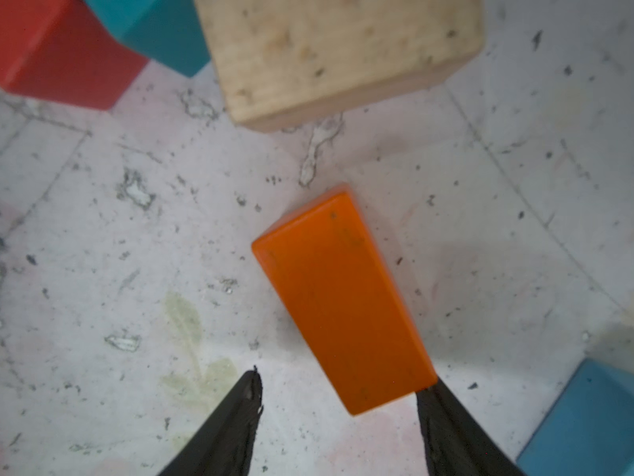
Query: How far forward must the end effector still travel before its fingertips draw level with the red block at x=42, y=45? Measure in centimeters. Use a full sentence.
Result: The red block at x=42, y=45 lies ahead of the gripper tips, along the gripper axis, by 1.0 centimeters.
Query: The gripper should point straight at the red block at x=42, y=45. How far must it move in each in-plane direction? Measure in centimeters. Use a full sentence.
Result: To point right at the red block at x=42, y=45, I need to shift 6.9 centimeters left and 9.7 centimeters up.
